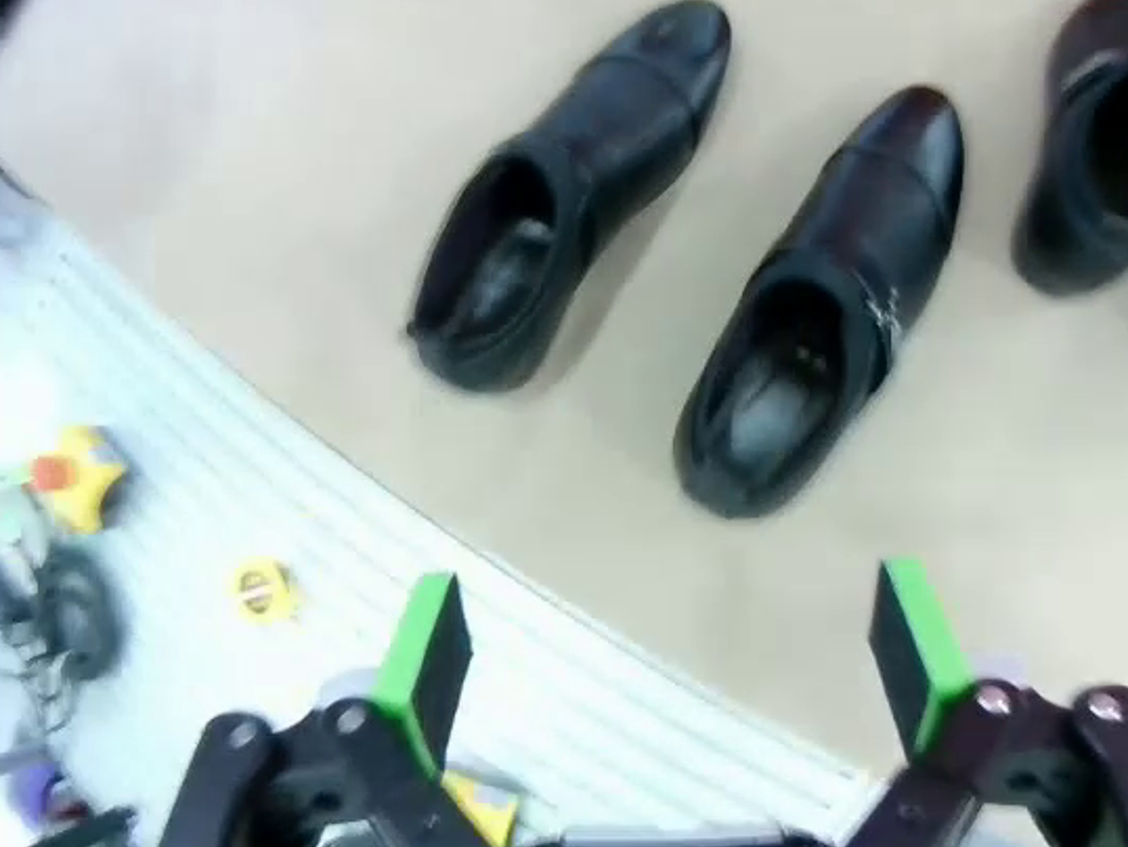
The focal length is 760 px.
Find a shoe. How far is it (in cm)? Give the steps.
Location: (822, 317)
Edges: (759, 266), (901, 340)
Size in pixels = √((901 - 759)² + (340 - 266)²) = 160 px
Physical size ≈ 7.6 cm
Depth = focal length × physical size / size in pixels = 760 × 7.6 / 160 = 36.1 cm
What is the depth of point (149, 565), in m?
0.606
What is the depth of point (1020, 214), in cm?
41.1
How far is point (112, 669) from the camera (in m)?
0.599
